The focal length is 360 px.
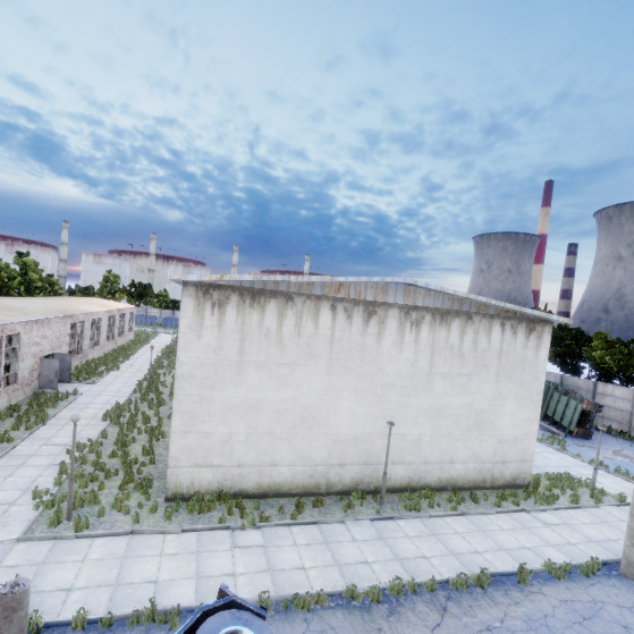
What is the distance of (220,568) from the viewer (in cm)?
978

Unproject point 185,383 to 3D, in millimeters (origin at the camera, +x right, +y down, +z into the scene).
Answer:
(-4705, 2415, 12628)

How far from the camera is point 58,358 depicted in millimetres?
24075

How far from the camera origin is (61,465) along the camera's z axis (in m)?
13.8

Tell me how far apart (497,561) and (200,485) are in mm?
10267

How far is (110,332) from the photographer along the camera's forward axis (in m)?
42.0

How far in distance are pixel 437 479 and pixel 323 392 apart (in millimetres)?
6724

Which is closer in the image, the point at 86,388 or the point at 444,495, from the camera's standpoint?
the point at 444,495

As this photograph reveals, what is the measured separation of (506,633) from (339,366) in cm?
879

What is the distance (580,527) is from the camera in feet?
47.4

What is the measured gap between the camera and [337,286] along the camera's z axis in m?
14.1

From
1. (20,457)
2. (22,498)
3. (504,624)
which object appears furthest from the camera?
(20,457)

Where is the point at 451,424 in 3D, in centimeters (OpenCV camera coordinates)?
(586, 476, 1605)

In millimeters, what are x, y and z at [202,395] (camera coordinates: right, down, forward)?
(-4157, 2858, 12822)

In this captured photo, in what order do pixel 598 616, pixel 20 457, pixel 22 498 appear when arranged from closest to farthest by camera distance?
pixel 598 616, pixel 22 498, pixel 20 457

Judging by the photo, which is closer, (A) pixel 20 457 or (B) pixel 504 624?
(B) pixel 504 624

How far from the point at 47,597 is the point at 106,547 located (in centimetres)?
191

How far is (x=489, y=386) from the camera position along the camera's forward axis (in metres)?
16.5

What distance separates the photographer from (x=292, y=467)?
550 inches

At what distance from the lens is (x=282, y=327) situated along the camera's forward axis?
1359 centimetres

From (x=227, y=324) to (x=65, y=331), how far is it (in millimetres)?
22501

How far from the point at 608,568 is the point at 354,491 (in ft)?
27.7

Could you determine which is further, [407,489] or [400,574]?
[407,489]
